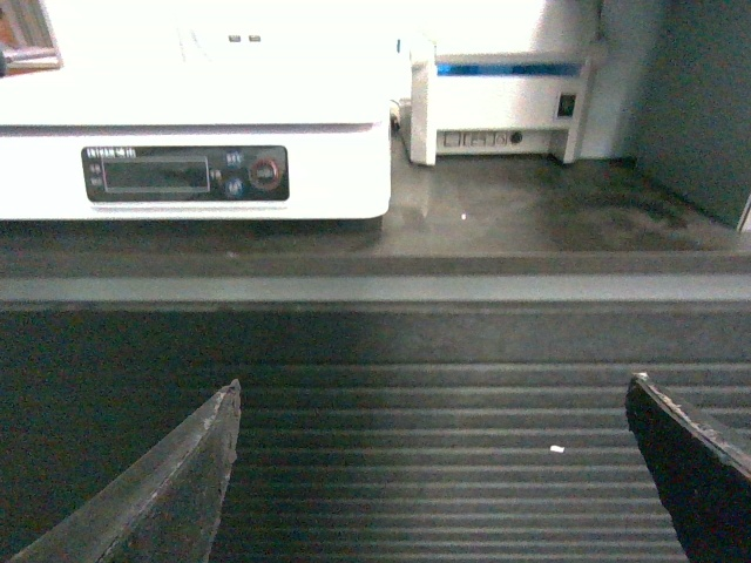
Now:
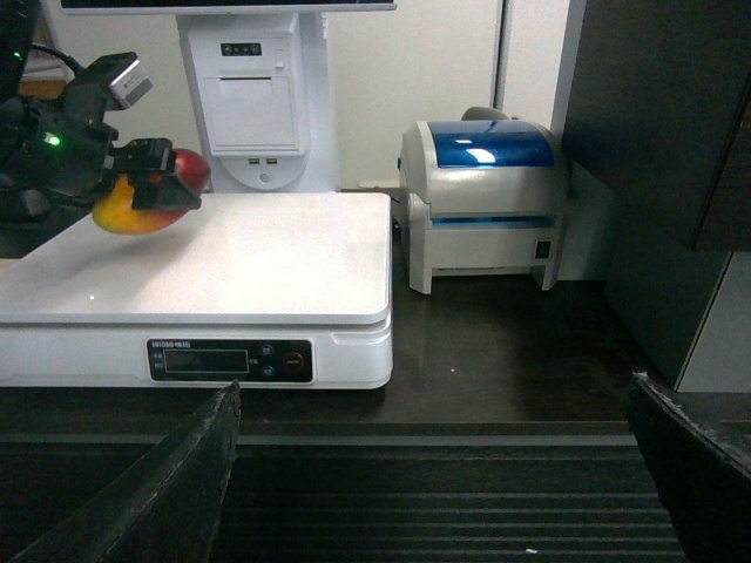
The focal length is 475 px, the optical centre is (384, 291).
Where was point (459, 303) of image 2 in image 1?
[468, 172]
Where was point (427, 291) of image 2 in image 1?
[431, 161]
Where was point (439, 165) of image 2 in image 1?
out of view
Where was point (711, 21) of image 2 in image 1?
out of view
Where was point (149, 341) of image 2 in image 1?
[84, 150]
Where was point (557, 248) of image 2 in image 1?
[583, 108]
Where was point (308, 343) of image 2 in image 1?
[282, 149]
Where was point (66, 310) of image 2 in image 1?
out of view
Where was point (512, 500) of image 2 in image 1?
[536, 371]
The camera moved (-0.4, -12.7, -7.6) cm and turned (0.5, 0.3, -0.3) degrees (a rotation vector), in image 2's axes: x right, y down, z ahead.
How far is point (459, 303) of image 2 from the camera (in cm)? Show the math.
Match in image 1: (468, 172)
Lens distortion: small
Without the rotation = (468, 172) rotated by (-0.5, -0.3, 0.3) degrees = (466, 177)
Shift in y = 177 - 303 = -126 px
Pixels from centre = 177 - 291 = -114 px
Depth = (focal length · move down - pixels from centre · move ahead) / shift = (475 · (-12.7) - (-114) · (-7.6)) / (-126) = (-6032.5 - 866.4) / (-126) = -6898.9 / (-126) = 54.8 cm
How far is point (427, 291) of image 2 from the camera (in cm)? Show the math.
Match in image 1: (431, 161)
Lens distortion: small
Without the rotation = (431, 161) rotated by (-0.5, -0.3, 0.3) degrees = (429, 166)
Shift in y = 166 - 291 = -125 px
Pixels from centre = 166 - 291 = -125 px
Depth = (focal length · move down - pixels from centre · move ahead) / shift = (475 · (-12.7) - (-125) · (-7.6)) / (-125) = (-6032.5 - 950) / (-125) = -6982.5 / (-125) = 55.9 cm
